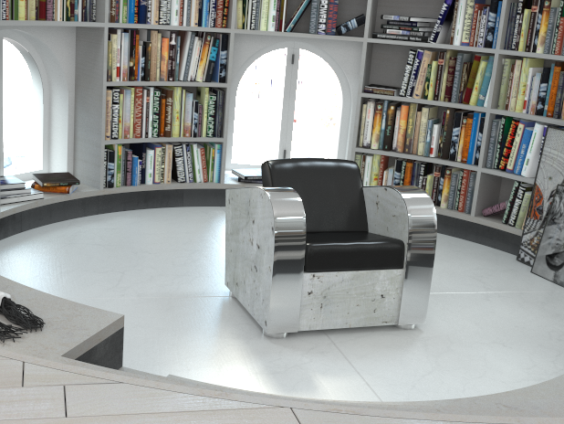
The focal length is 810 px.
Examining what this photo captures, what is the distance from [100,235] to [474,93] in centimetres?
263

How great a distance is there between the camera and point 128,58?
5.38 metres

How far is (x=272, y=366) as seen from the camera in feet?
11.2

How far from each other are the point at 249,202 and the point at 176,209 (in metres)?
2.00

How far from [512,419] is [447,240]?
3955 mm

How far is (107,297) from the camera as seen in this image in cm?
400

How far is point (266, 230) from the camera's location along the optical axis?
3648 millimetres

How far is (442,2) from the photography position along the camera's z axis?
577cm

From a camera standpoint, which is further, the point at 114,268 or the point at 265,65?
the point at 265,65

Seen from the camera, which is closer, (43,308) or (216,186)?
(43,308)

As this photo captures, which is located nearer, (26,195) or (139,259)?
(139,259)

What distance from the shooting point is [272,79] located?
31253 mm

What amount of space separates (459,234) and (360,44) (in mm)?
1573

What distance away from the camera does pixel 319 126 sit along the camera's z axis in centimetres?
3232

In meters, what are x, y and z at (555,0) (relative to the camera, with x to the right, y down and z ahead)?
(1.67, -1.29, 5.10)

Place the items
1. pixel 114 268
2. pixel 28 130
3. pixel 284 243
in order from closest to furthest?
pixel 284 243 < pixel 114 268 < pixel 28 130

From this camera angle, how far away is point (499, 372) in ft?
11.8

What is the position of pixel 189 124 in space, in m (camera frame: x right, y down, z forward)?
(-0.66, -0.62, 5.73)

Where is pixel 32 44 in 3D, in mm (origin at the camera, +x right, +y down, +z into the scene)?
(-1672, -1124, 5311)

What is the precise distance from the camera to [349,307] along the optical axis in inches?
149

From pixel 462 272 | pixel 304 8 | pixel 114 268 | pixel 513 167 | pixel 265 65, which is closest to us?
pixel 114 268

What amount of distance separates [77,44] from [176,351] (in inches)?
109

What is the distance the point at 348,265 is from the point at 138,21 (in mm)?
2620
